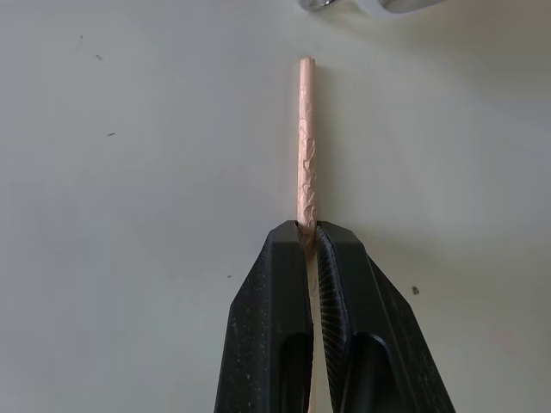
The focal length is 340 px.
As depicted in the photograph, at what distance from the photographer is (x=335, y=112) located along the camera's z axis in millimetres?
107

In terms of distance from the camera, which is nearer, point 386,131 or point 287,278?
point 287,278

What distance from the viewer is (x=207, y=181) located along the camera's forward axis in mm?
98

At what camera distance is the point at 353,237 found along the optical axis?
0.085m

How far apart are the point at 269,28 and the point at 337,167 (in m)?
0.047

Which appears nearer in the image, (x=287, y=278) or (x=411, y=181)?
(x=287, y=278)

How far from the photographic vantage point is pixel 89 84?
0.303 feet

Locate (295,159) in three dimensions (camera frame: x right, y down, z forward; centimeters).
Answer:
(0.6, -1.5, 10.4)

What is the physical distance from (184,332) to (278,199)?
0.047m

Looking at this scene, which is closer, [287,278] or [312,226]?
[287,278]

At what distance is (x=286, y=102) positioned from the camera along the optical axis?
10.3cm

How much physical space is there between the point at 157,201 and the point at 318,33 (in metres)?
0.071

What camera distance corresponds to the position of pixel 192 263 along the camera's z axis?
3.86 inches

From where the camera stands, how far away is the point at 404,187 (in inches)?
4.47

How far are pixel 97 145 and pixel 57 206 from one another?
0.064 ft

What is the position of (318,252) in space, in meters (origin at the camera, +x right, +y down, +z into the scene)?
(0.012, 0.012, 0.094)

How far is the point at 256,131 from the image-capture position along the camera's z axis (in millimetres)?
101

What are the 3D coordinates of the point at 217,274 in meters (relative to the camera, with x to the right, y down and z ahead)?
(-0.017, 0.019, 0.100)

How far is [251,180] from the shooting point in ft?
0.330

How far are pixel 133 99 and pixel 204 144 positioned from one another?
23 millimetres
